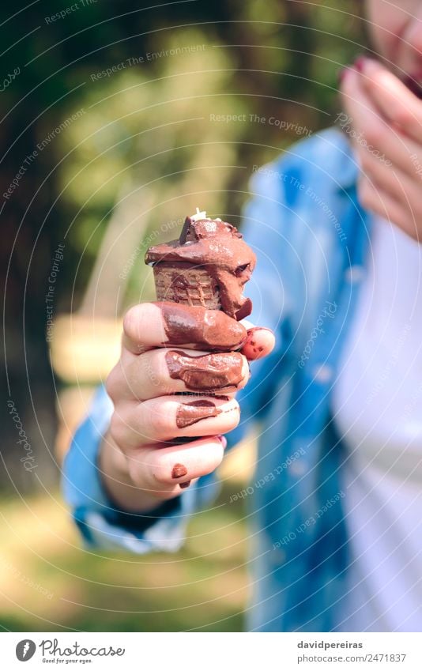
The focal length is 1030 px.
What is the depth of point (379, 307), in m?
0.879
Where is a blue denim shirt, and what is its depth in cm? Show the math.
Location: (276, 397)
Opposite edges: (249, 627), (332, 129)
Size in the image = √((332 - 249)² + (627 - 129)²) = 505 px
Physical size ≈ 44.0 cm
Distance from the camera = focal length × physical size / size in the image = 1030 × 44.0 / 505 = 89.7 cm
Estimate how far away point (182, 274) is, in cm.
68.2
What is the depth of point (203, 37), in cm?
110.3
